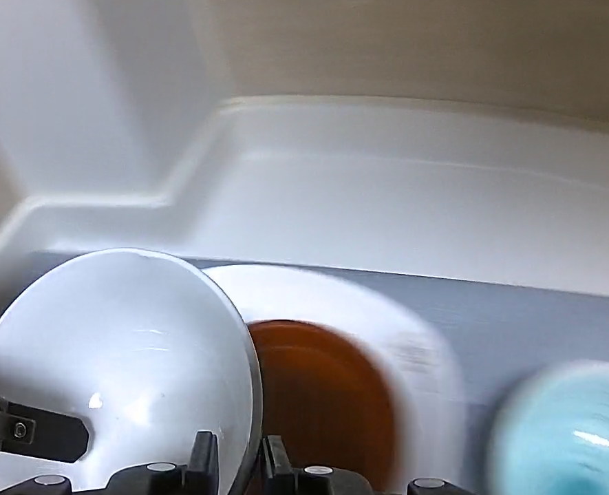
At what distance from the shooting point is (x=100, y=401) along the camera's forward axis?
170 millimetres

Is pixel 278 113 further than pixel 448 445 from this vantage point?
Yes

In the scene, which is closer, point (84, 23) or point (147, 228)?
point (84, 23)

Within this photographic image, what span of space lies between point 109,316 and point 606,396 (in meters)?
0.249

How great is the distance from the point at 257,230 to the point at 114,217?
117 millimetres

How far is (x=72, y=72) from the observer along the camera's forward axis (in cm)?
31.3

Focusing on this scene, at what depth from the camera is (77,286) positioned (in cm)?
15.9

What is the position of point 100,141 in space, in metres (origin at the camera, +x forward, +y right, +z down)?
(0.355, -0.148, -0.083)

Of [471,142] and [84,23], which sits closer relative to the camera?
[84,23]

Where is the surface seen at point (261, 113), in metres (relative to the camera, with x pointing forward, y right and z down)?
(0.467, -0.037, -0.126)

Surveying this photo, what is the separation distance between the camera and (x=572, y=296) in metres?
0.324

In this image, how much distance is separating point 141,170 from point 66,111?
0.073 meters

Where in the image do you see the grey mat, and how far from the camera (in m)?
(529,308), 0.322 m

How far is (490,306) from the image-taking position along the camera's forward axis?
0.327 m

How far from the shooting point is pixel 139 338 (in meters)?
0.168

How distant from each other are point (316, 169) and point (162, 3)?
20.1 cm

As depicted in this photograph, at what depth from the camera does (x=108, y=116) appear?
0.338 m

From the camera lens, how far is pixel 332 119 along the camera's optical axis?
455mm
